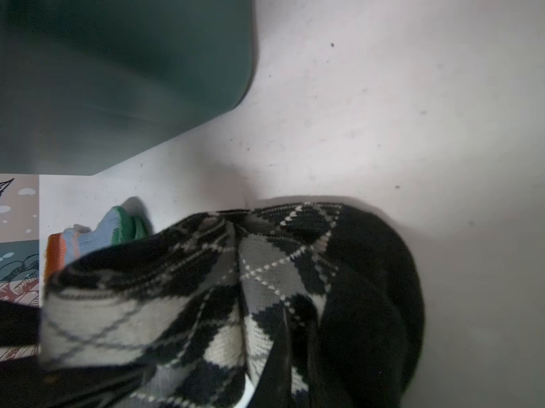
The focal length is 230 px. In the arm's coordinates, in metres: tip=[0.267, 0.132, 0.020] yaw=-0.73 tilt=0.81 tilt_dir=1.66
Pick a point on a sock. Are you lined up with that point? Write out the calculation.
Sock: pixel (222, 300)
Where the gripper would land, going straight down: (310, 321)
Gap right in the picture: about -0.022 m
Gap up in the picture: about 0.013 m
Picture right, in the arm's axes = (cos(yaw), sin(yaw)) = (cos(-0.73), sin(-0.73)) = (0.745, -0.667)
Picture up, in the arm's axes = (-sin(yaw), cos(yaw)) = (0.667, 0.745)
Move = gap right * picture right + gap up * picture up = -0.022 * (0.745, -0.667) + 0.013 * (0.667, 0.745) = (-0.008, 0.024) m
New position = tip + move = (0.267, 0.132) + (-0.008, 0.024) = (0.259, 0.156) m
Length of the move = sqrt((-0.008)^2 + 0.024^2) = 0.025 m
Lined up (within 0.02 m)? 0.025 >= 0.02, so no
